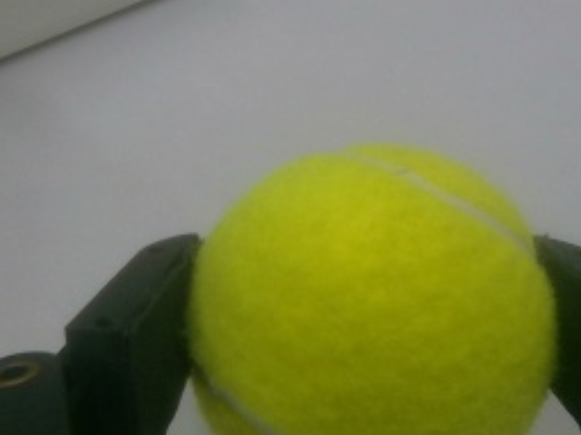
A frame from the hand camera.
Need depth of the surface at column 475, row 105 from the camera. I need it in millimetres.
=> 217 millimetres
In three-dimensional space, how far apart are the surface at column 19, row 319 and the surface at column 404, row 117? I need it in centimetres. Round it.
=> 16 centimetres
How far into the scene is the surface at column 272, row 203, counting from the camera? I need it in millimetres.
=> 80 millimetres
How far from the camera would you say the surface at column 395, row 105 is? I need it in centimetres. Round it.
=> 22 centimetres
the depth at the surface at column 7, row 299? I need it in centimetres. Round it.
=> 17 centimetres
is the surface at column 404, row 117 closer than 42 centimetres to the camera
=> yes
